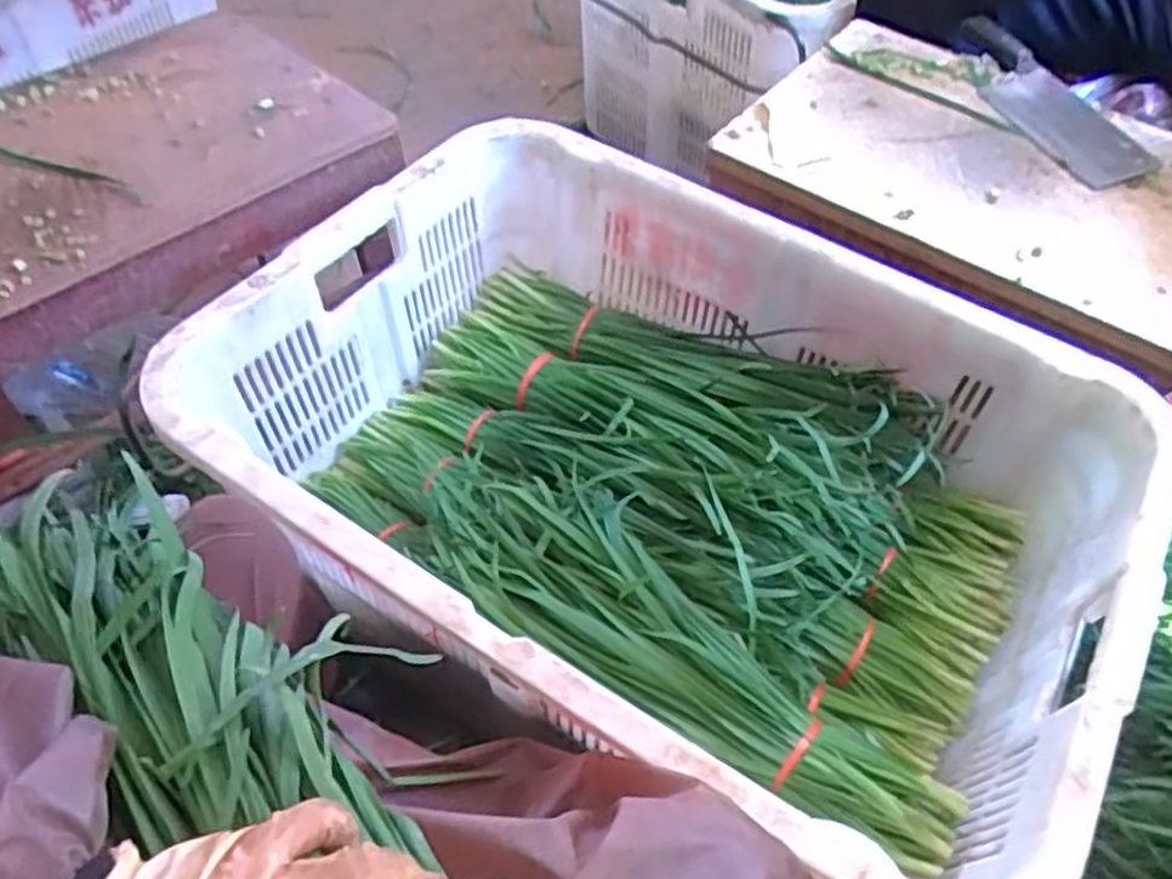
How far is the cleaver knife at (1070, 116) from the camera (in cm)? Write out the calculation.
Opposite edges: (963, 21), (1145, 175)
Real span across the view: about 24.8 cm
Span in pixels = sqrt((1145 - 963)^2 + (175 - 21)^2) = 238 px
Focal length: about 830 px
Distance from the camera = focal length * real span / span in pixels = 830 * 24.8 / 238 = 86.5 cm
